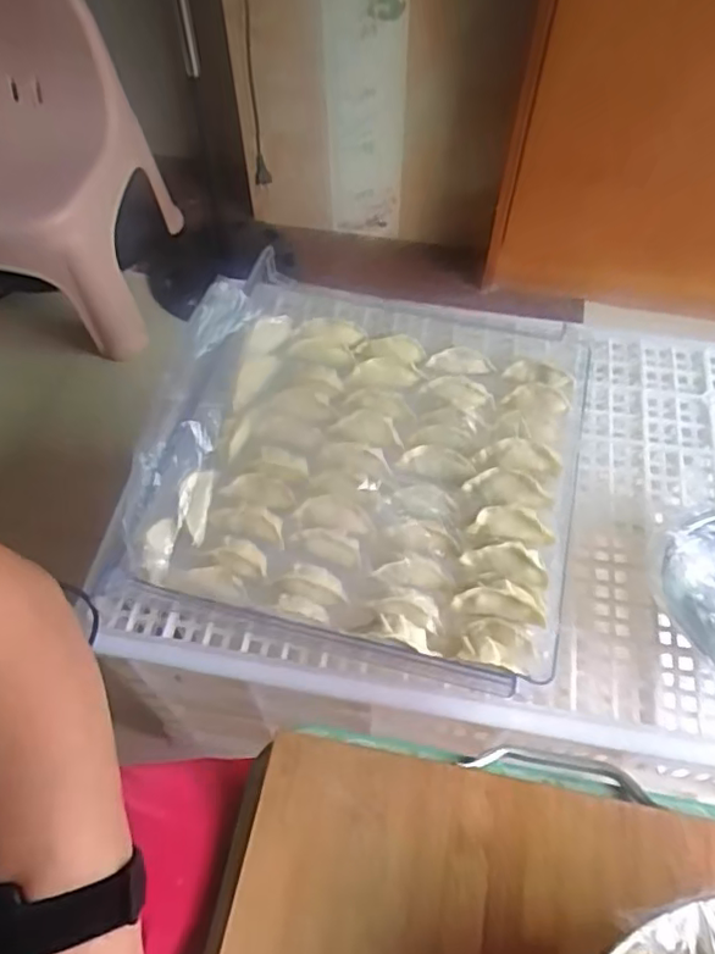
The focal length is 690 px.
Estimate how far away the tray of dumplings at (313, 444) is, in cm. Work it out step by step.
Opposite edges: (146, 428), (572, 512)
Actual size ≈ 40.4 cm
Size in the image = √((572 − 146)² + (512 − 428)²) = 434 px
Depth = focal length × actual size / size in the image = 690 × 40.4 / 434 = 64.2 cm
